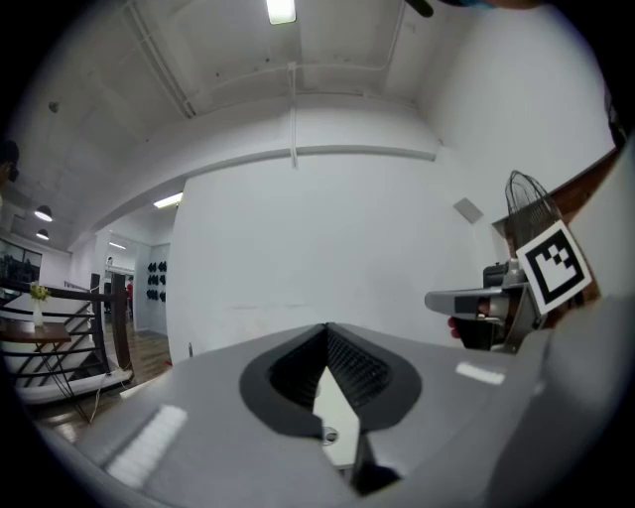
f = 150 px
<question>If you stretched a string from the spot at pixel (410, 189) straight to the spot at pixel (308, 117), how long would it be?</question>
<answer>1008 millimetres</answer>
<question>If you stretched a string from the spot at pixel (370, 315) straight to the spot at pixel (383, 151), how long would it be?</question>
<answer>1106 millimetres</answer>
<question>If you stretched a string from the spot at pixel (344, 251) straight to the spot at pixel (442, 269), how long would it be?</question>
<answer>601 millimetres</answer>
